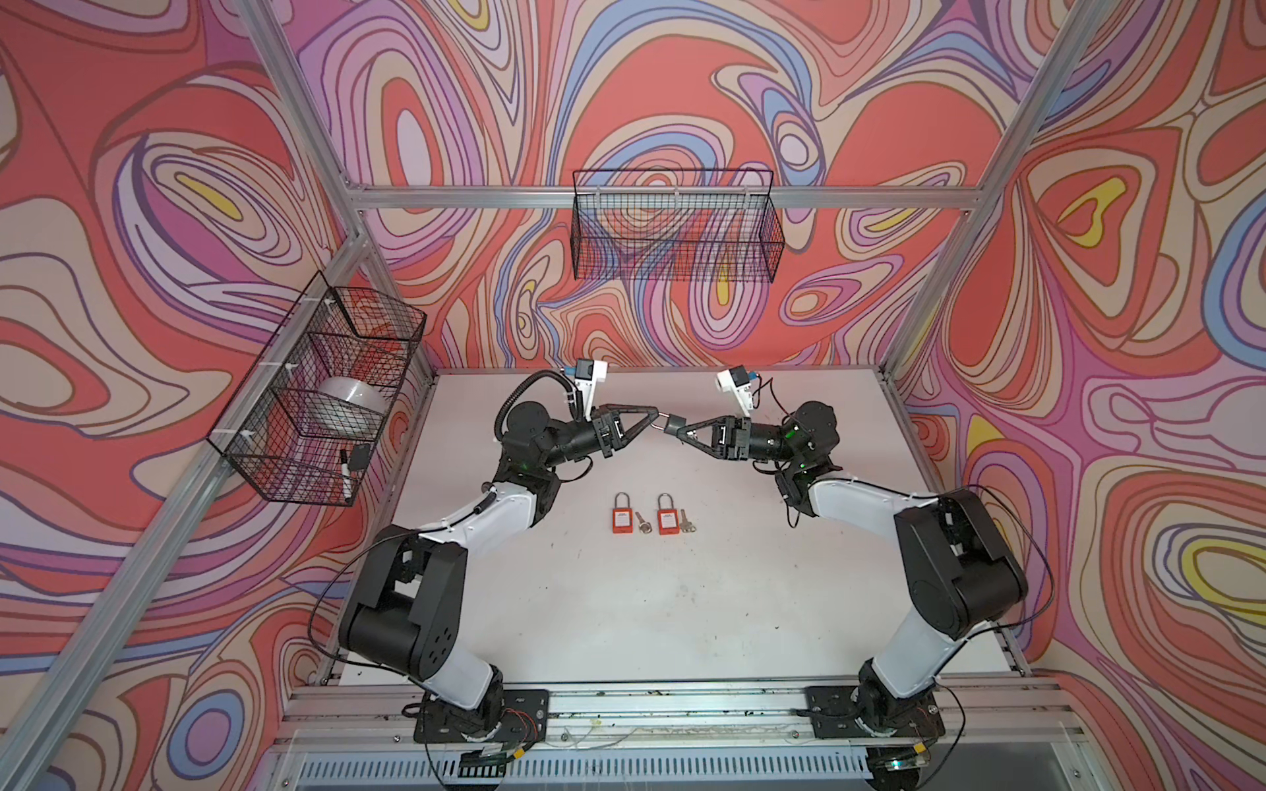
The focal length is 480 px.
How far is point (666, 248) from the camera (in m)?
1.04
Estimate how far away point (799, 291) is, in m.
1.12
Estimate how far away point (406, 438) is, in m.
1.15
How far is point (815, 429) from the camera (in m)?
0.67
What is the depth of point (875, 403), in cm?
119.9
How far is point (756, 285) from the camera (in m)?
1.12
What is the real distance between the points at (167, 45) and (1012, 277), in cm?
131.3
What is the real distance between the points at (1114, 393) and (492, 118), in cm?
106.2
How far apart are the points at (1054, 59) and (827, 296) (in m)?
0.51
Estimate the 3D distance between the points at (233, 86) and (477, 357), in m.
0.67
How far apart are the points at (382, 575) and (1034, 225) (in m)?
1.11
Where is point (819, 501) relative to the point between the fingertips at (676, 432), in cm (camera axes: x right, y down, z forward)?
19.3, 9.4, -7.9
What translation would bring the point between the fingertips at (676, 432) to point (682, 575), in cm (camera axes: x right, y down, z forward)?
2.3, 27.2, 14.7
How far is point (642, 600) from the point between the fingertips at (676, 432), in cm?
33.0
